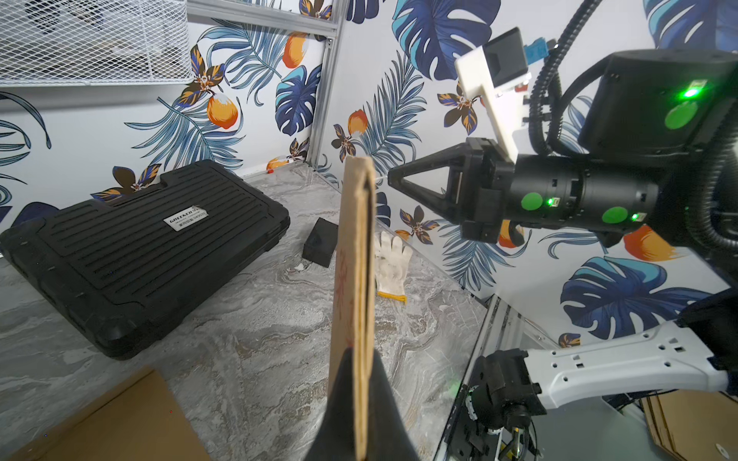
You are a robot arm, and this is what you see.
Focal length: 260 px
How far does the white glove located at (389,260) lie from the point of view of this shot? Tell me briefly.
Estimated at 27.0 inches.
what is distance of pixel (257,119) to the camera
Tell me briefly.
Estimated at 28.6 inches.
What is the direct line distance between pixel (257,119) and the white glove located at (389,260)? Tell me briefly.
Roughly 20.4 inches in a straight line.
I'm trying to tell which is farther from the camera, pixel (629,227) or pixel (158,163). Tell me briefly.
It's pixel (158,163).
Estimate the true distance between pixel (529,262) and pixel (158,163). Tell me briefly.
Roughly 35.6 inches.
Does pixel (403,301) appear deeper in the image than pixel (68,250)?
Yes.
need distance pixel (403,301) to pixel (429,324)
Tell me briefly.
Somewhere around 2.9 inches.
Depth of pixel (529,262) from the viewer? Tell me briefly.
24.9 inches from the camera.
